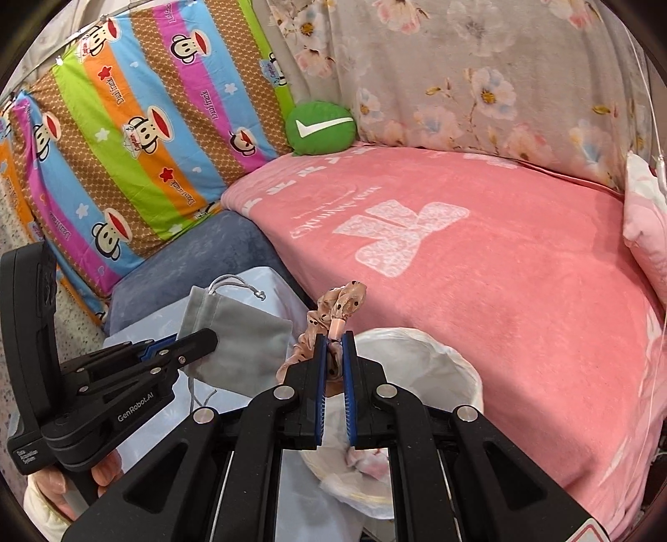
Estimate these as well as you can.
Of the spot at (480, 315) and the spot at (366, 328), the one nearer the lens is the spot at (480, 315).
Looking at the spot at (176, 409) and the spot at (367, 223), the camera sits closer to the spot at (176, 409).
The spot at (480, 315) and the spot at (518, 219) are 286 mm apart.
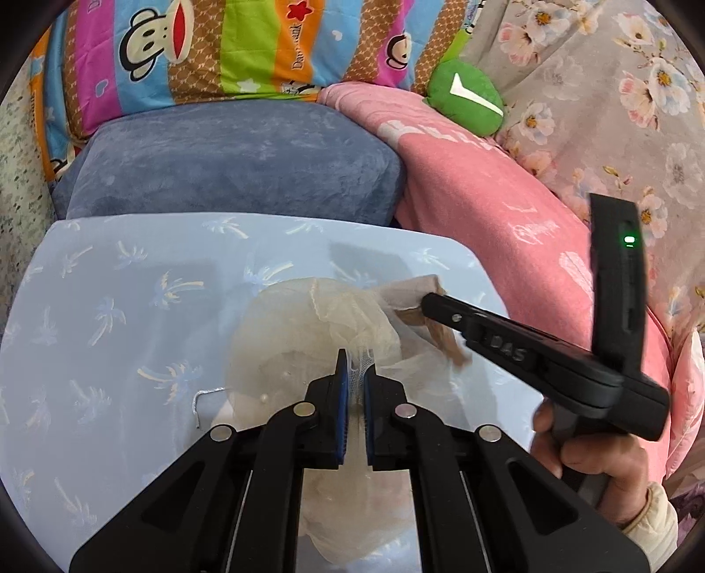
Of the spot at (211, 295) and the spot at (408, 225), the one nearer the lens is the spot at (211, 295).
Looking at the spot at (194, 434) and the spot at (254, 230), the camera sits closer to the spot at (194, 434).
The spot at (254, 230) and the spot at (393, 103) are 692 mm apart.
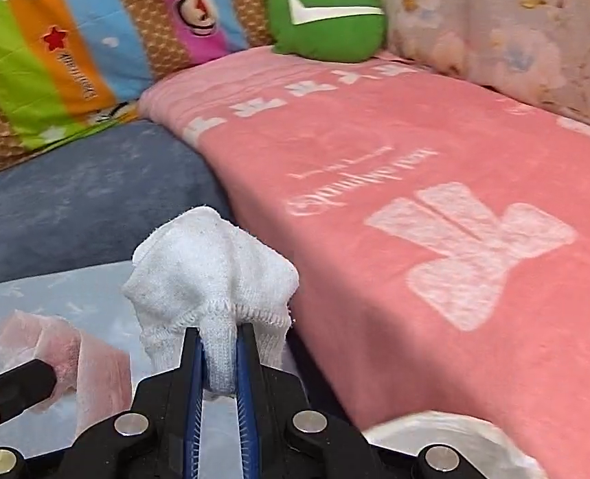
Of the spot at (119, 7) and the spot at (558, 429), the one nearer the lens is the spot at (558, 429).
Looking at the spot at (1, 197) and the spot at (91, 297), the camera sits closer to the spot at (91, 297).
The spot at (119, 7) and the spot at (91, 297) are 758 mm apart.
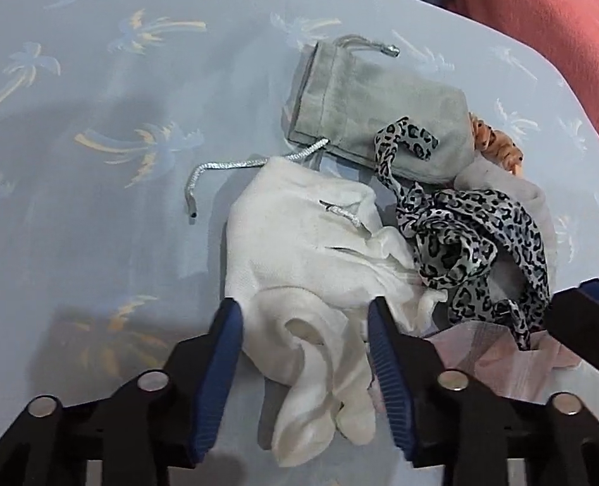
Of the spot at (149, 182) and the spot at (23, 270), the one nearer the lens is the spot at (23, 270).
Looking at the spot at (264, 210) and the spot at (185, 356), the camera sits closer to the spot at (185, 356).
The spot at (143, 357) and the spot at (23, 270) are 60 mm apart.
